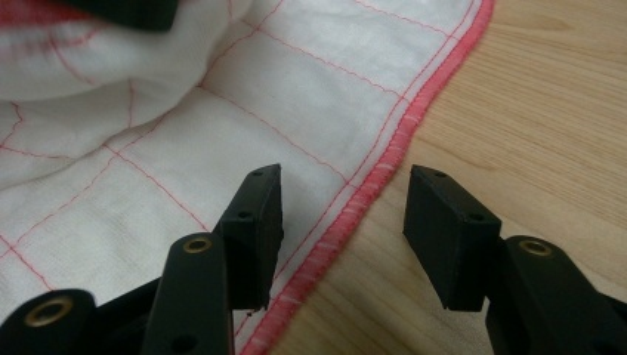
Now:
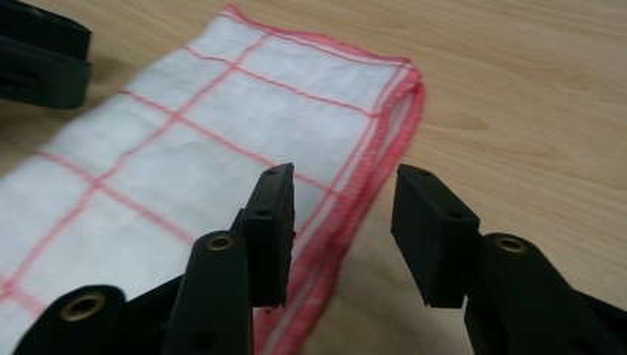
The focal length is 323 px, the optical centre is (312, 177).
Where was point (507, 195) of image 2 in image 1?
[593, 92]
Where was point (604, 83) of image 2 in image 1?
out of view
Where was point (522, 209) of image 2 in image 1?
[610, 104]
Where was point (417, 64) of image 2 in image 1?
out of view
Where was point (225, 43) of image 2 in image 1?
out of view
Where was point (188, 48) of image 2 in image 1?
out of view
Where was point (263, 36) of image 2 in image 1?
out of view
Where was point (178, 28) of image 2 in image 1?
out of view
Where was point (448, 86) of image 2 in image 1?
out of view
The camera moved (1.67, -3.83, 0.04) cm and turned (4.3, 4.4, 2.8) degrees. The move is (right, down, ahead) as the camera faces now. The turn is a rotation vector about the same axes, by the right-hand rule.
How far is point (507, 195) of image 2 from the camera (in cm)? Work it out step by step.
In image 1: (593, 92)
Lens distortion: small
With the camera's turn undone = (593, 92) rotated by (-4.3, -4.4, -2.8) degrees = (544, 110)
Shift in y = 110 - 195 = -85 px
Pixels from centre = 110 - 177 = -67 px
Depth = (focal length * move down - pixels from centre * move ahead) / shift = (323 * (-3.83) - (-67) * 0.04) / (-85) = (-1237.09 - (-2.68)) / (-85) = -1234.41 / (-85) = 14.5 cm
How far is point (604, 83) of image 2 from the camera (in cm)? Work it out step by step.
In image 1: out of view, so can't triangulate
Depth ≈ 17.8 cm
